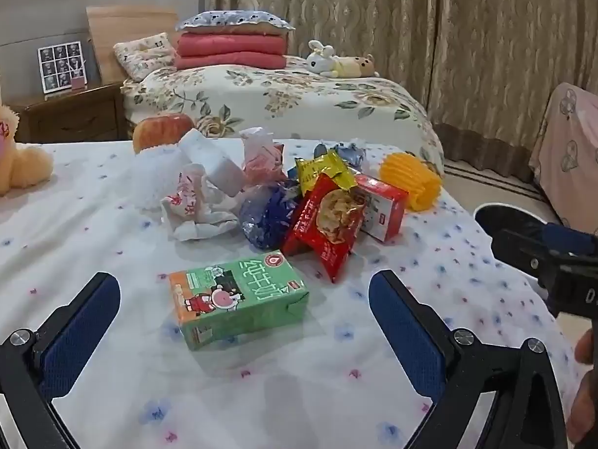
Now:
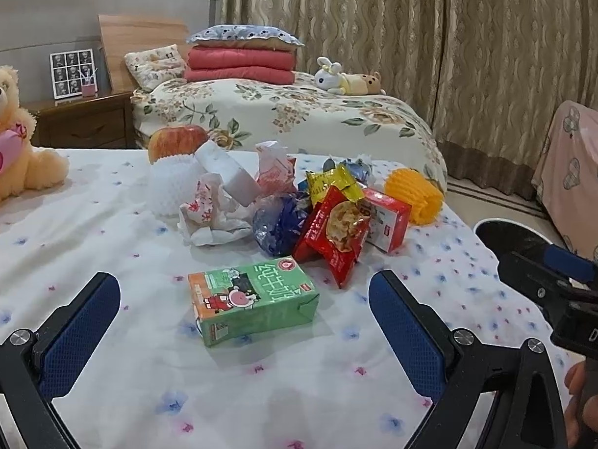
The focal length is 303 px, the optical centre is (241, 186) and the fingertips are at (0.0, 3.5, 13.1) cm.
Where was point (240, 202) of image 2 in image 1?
[227, 193]
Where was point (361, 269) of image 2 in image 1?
[356, 261]
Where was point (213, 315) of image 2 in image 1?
[195, 318]
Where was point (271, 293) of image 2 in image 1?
[256, 292]
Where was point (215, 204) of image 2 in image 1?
[199, 197]
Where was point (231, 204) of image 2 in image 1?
[216, 196]
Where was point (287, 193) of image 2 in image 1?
[275, 182]
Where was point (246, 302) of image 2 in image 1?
[230, 303]
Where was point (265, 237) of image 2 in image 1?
[252, 230]
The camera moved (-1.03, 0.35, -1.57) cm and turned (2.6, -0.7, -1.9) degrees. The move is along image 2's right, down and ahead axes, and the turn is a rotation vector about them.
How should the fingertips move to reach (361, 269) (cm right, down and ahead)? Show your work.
Match in image 1: (356, 261)
Lens distortion: too large to triangulate
Depth: about 26.0 cm
Right of the camera: about 11.2 cm
Down from the camera: about 7.7 cm
From the fingertips = (right, down, depth) - fingertips = (11.2, 7.7, 26.0) - (0.0, 3.5, 13.1) = (11.2, 4.2, 12.9) cm
Between the fingers? no
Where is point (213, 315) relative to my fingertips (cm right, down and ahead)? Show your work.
Match in image 1: (195, 318)
Lens distortion: too large to triangulate
Depth: about 17.3 cm
Right of the camera: about -1.7 cm
Down from the camera: about 7.8 cm
From the fingertips = (right, down, depth) - fingertips = (-1.7, 7.8, 17.3) - (0.0, 3.5, 13.1) = (-1.7, 4.3, 4.2) cm
Between the fingers? no
